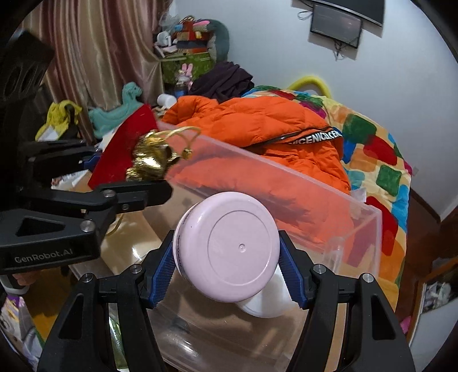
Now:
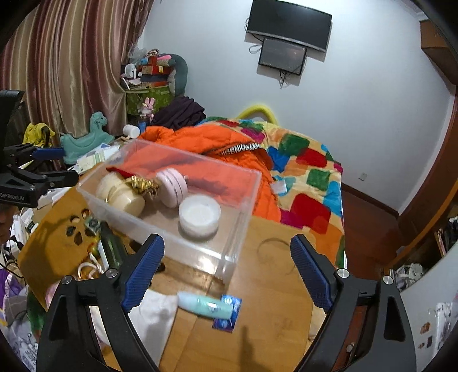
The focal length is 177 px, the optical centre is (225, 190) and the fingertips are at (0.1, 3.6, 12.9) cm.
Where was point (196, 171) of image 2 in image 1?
[262, 178]
